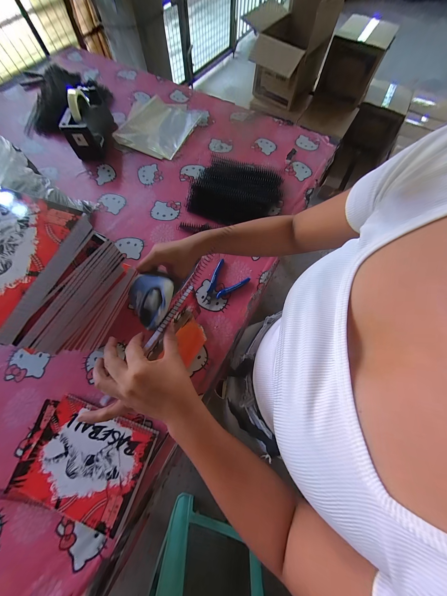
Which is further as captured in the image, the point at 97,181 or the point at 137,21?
the point at 137,21

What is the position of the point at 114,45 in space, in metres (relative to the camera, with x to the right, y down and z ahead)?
(-0.801, -1.854, 1.452)

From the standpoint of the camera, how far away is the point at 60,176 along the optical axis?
0.60 meters

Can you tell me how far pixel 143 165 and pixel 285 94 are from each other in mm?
1500

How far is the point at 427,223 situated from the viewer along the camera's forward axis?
0.14m

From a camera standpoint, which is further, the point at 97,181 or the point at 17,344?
the point at 97,181

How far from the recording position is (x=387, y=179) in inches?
7.37

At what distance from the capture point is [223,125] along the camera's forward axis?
0.67 m

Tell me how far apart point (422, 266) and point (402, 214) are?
0.166ft

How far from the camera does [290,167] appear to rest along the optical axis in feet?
2.05

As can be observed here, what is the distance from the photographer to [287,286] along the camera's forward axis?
4.689ft

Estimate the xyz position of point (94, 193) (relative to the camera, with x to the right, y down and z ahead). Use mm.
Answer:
(-376, -306, 577)

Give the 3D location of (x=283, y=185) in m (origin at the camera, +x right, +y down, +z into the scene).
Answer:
(0.179, -0.334, 0.587)

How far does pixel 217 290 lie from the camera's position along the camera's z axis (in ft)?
1.56

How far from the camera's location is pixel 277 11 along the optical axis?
1438 millimetres

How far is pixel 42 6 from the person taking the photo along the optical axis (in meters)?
1.12

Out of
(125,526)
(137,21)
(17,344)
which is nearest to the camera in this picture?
(17,344)

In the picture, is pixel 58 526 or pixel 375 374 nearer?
pixel 375 374

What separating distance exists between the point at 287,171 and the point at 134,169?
0.47m

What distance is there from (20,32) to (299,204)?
185.9 centimetres

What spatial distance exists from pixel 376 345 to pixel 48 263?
1.222 feet

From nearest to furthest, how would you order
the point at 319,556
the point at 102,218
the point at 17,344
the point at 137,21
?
the point at 319,556, the point at 17,344, the point at 102,218, the point at 137,21

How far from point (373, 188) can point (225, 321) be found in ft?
1.09
